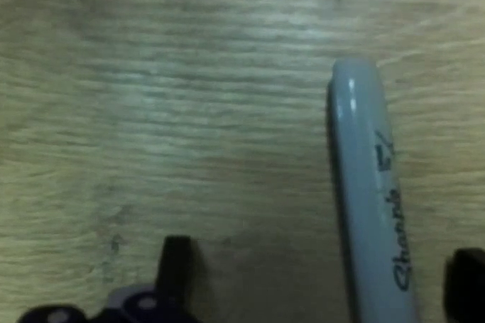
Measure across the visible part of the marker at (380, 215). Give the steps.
True size ~ 1.8 cm
Endpoints: (339, 220), (404, 213)
Apparent size = sqrt((404 - 339)**2 + (220 - 213)**2) = 65 px
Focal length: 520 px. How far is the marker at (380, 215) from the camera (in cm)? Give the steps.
Depth = focal length * true size / apparent size = 520 * 1.8 / 65 = 14.4 cm
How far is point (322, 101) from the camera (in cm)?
16.0
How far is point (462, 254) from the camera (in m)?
0.152
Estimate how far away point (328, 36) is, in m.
0.160
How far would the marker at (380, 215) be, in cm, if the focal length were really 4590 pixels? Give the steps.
Depth = focal length * true size / apparent size = 4590 * 1.8 / 65 = 127.1 cm
